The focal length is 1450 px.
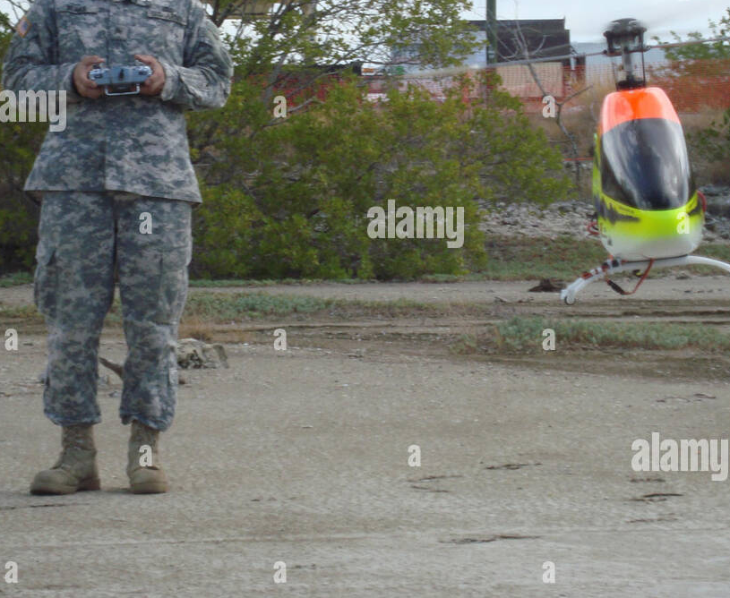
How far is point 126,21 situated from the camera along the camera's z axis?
558cm

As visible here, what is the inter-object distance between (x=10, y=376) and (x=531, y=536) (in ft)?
17.2

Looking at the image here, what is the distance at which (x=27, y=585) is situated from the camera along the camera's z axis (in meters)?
4.26

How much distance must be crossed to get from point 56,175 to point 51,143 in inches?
5.7

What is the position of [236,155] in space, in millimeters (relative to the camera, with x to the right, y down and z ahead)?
(-1633, -1835, 18500)

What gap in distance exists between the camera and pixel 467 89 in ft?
64.2

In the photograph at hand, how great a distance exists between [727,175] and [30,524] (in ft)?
76.2

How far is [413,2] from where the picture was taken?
62.1 feet

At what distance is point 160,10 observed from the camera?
5.63 m

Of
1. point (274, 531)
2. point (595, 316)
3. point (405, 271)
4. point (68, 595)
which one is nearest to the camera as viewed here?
point (68, 595)

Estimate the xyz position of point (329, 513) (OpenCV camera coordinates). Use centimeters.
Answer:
(-13, 79, 537)

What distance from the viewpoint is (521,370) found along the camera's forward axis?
32.0 ft

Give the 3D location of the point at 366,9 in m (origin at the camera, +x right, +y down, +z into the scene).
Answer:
(0.02, -3.79, 18.88)

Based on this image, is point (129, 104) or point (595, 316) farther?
point (595, 316)

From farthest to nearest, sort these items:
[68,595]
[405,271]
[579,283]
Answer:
[405,271] > [579,283] > [68,595]

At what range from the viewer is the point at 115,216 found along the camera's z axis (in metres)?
5.48

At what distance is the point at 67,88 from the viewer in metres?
5.35

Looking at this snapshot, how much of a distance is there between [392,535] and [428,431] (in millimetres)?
2404

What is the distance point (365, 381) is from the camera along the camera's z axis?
925cm

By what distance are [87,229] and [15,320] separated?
27.1ft

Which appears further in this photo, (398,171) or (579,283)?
(398,171)

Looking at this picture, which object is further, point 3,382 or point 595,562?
point 3,382

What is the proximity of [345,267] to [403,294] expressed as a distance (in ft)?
9.39
